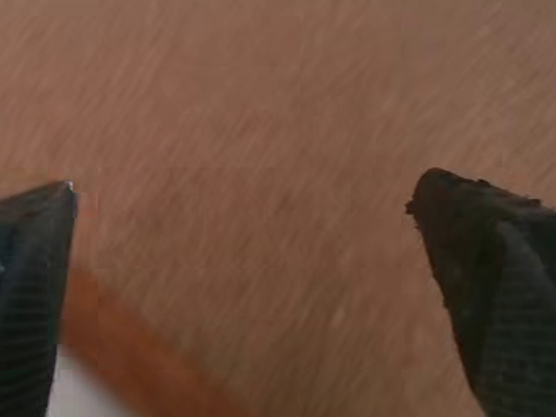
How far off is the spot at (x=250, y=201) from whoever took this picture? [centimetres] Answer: 17.7
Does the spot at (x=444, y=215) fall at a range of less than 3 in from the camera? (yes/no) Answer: No.
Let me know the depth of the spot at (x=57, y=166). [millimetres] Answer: 177
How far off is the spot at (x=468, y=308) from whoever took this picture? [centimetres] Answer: 9.2
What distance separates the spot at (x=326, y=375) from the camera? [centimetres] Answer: 15.5
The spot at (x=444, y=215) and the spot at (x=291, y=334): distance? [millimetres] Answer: 72
